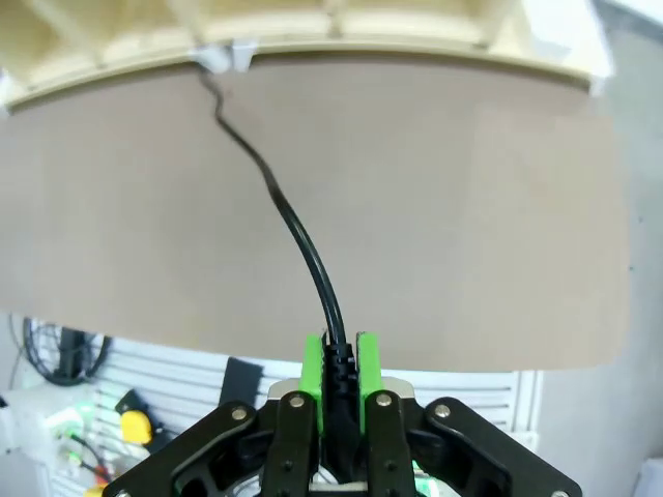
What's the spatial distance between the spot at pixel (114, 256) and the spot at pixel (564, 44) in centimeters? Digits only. 69.1
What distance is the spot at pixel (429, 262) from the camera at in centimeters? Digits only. 44.2
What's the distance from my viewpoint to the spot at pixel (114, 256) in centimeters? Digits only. 47.7
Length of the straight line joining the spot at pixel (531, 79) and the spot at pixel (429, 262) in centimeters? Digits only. 32.7
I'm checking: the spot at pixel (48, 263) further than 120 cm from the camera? No
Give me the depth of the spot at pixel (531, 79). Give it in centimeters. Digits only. 46.0
